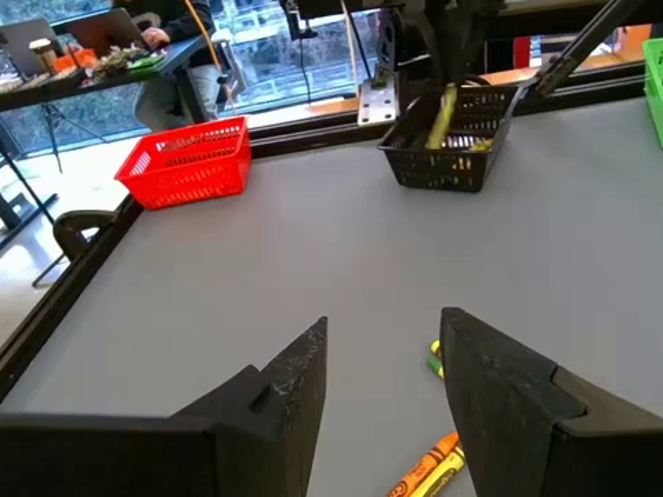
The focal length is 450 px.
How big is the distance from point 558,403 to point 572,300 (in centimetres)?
28.6

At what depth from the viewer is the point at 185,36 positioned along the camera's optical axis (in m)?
2.13

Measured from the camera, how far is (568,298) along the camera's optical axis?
0.31m

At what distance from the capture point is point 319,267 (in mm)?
399

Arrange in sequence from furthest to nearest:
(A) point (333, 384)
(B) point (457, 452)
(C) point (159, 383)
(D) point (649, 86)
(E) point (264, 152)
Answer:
(E) point (264, 152) → (D) point (649, 86) → (C) point (159, 383) → (A) point (333, 384) → (B) point (457, 452)

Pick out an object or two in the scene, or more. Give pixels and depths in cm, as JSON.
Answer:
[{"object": "orange crayon", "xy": [428, 471], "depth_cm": 23.2}]

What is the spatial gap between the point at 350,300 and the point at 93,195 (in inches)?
110.10

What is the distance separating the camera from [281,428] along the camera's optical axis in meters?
0.06

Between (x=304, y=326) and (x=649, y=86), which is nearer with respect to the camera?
(x=304, y=326)

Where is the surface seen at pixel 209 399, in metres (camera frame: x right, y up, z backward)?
(-0.018, -0.022, -0.065)

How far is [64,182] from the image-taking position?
116.54 inches

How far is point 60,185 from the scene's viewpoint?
2.96 m

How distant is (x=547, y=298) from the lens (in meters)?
0.32

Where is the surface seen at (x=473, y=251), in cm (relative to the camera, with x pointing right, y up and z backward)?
(11.8, -0.3, -37.3)

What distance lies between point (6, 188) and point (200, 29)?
163.1cm

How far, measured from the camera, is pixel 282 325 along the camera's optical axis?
0.35 metres

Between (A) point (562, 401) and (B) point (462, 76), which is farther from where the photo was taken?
(B) point (462, 76)

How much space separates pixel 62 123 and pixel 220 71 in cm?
171.5
